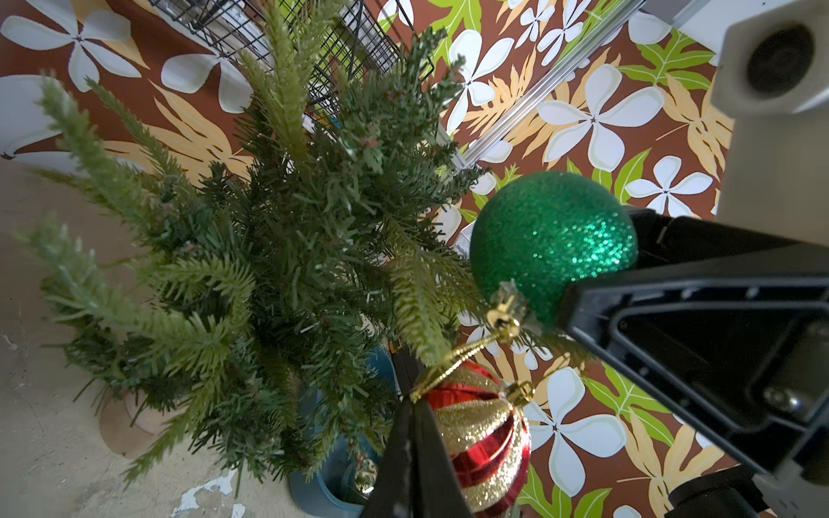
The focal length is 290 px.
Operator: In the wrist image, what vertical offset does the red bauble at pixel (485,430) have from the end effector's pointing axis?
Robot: In the gripper frame, the vertical correction needed to align with the red bauble at pixel (485,430) is 4.2 centimetres down.
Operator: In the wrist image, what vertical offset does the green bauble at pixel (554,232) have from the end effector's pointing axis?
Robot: In the gripper frame, the vertical correction needed to align with the green bauble at pixel (554,232) is 5.3 centimetres up.
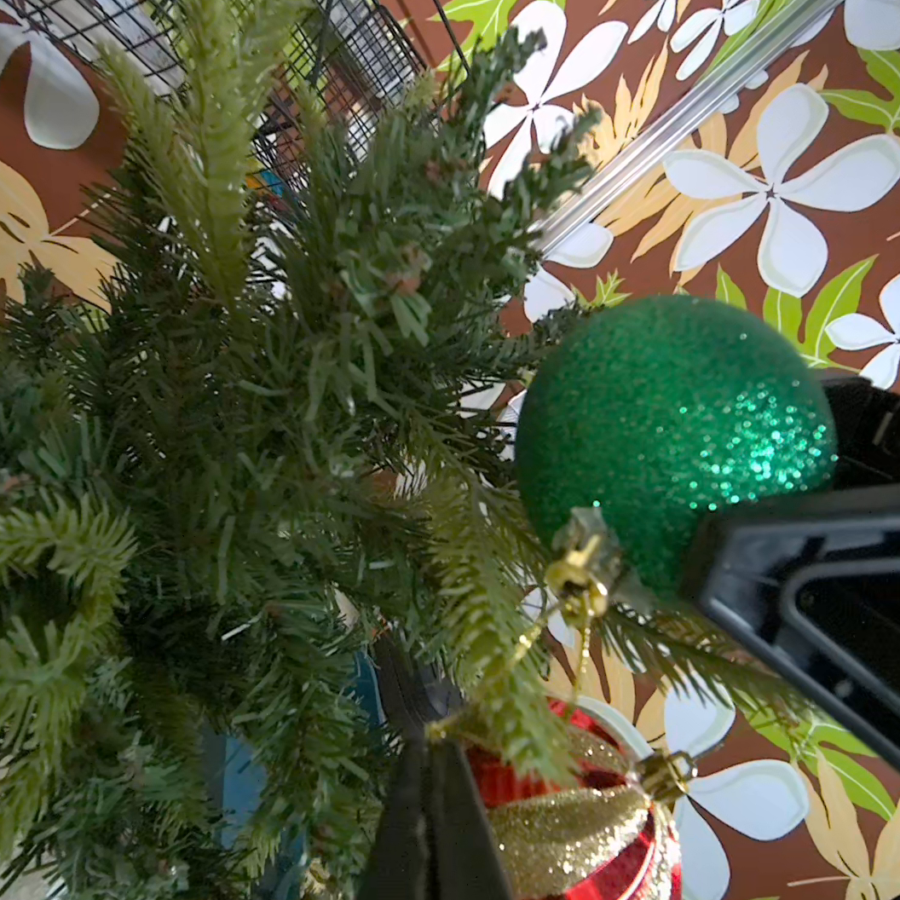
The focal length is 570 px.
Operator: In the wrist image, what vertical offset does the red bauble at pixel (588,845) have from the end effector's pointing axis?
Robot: In the gripper frame, the vertical correction needed to align with the red bauble at pixel (588,845) is 5.0 centimetres down.
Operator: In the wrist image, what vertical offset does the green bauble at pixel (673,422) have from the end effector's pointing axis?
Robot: In the gripper frame, the vertical correction needed to align with the green bauble at pixel (673,422) is 5.1 centimetres up.
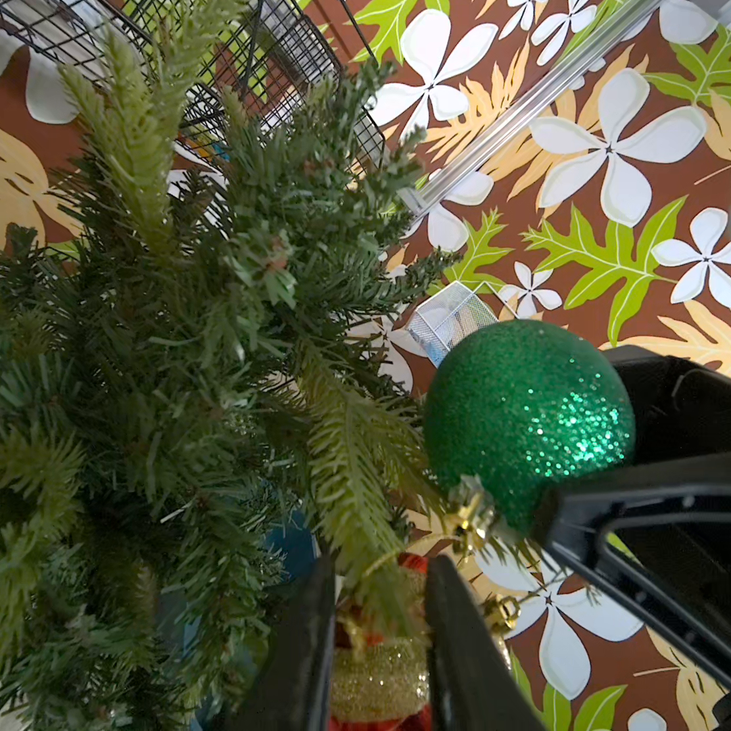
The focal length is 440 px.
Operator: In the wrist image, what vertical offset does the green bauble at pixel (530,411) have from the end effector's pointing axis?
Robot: In the gripper frame, the vertical correction needed to align with the green bauble at pixel (530,411) is 2.4 centimetres up.
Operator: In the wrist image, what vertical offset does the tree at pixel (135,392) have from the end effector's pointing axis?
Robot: In the gripper frame, the vertical correction needed to align with the tree at pixel (135,392) is 0.6 centimetres up.
